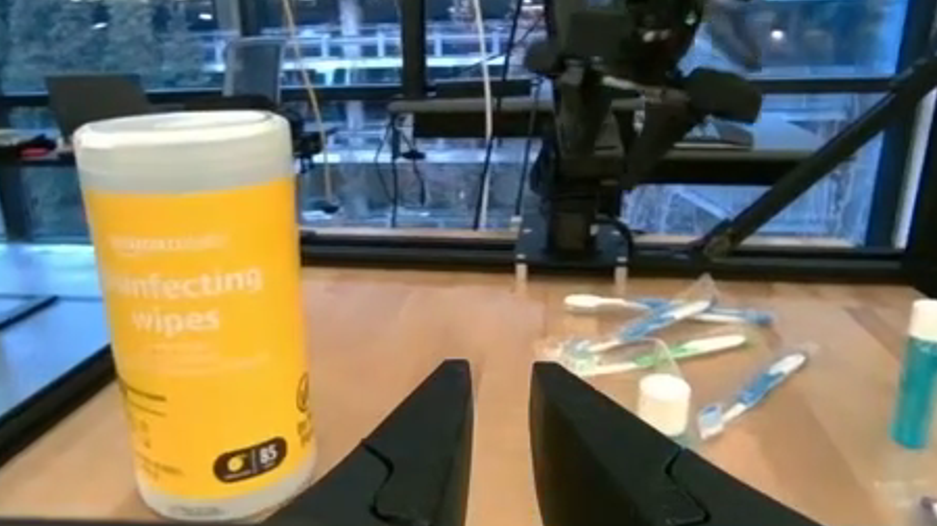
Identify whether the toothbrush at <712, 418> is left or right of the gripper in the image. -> Pretty sure it's right.
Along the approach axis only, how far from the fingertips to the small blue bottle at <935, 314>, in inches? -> 10.9 in more.
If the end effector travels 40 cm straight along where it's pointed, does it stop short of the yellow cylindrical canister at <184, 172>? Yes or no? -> no
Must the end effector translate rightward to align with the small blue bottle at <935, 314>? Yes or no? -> yes
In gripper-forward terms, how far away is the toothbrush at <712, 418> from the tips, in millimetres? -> I'd say 294 mm.
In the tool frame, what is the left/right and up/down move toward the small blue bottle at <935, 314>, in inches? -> Shift 11.5 in to the right and 4.2 in down.
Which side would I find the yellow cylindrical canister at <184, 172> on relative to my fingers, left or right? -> I'm going with left.
